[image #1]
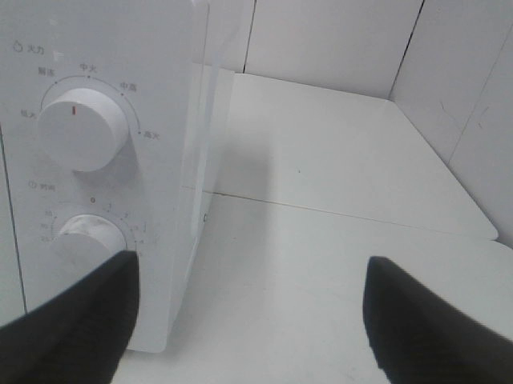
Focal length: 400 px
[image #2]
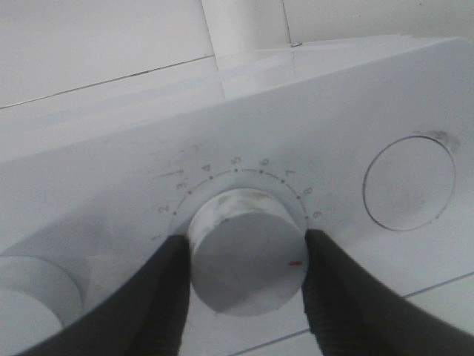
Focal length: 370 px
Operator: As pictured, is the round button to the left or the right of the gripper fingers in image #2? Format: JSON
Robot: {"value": "right"}
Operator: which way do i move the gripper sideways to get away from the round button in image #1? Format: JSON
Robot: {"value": "right"}
